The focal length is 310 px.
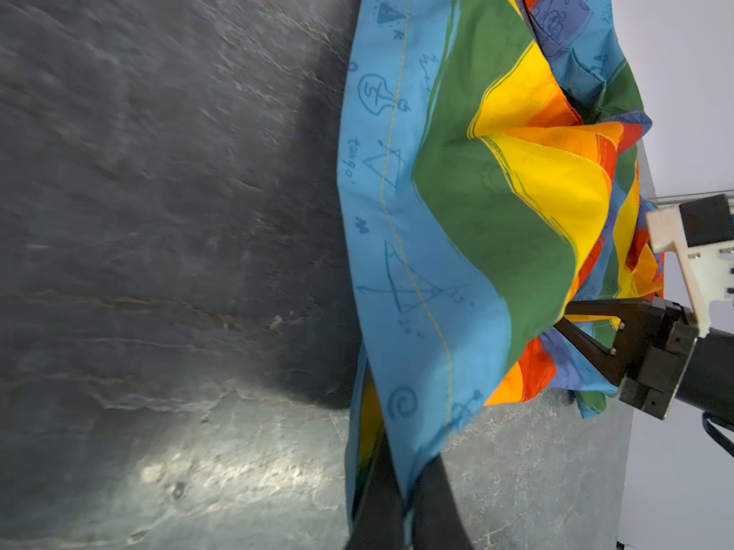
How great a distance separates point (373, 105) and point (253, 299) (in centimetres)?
9.5

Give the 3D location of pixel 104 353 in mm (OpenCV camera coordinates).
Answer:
(-83, 23, 109)

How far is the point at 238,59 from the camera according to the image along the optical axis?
0.418 ft

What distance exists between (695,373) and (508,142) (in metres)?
0.20

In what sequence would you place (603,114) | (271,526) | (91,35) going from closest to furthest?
1. (91,35)
2. (271,526)
3. (603,114)

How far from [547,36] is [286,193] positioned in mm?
275

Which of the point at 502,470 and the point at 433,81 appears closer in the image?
the point at 433,81

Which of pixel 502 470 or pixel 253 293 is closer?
pixel 253 293

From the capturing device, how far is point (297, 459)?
0.491ft

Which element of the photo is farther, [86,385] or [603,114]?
[603,114]

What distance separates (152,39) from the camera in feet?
0.37

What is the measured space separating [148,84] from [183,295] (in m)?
0.07

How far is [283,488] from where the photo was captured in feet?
0.48

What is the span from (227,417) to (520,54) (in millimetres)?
240

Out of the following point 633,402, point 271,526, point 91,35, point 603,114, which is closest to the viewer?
point 91,35

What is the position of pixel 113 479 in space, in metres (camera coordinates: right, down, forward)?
(-0.082, 0.062, 0.112)

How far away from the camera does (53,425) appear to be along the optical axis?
10.3cm

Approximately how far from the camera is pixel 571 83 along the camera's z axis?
26.8cm

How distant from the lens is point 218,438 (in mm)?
130

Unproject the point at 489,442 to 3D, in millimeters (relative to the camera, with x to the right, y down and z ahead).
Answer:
(103, 131, 251)

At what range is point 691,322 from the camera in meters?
0.19

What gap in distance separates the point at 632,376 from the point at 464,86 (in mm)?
222

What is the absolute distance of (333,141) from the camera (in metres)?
0.15
